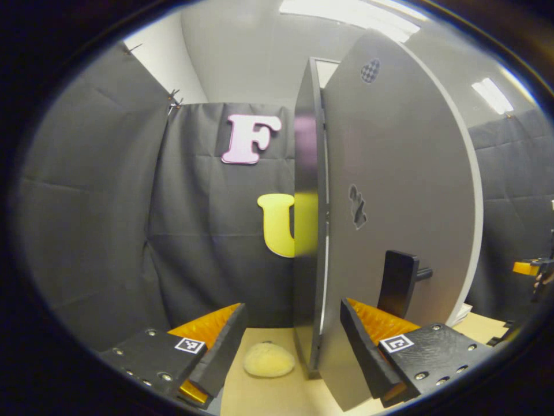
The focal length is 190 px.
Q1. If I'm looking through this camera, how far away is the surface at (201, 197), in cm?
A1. About 75.4 cm

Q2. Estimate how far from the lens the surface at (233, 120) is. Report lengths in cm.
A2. About 86.8 cm

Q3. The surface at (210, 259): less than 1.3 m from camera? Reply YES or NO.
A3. YES

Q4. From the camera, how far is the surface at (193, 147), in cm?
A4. About 79.6 cm

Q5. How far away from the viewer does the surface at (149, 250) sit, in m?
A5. About 0.630 m

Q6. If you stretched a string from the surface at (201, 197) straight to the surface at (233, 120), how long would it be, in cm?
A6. About 49.9 cm

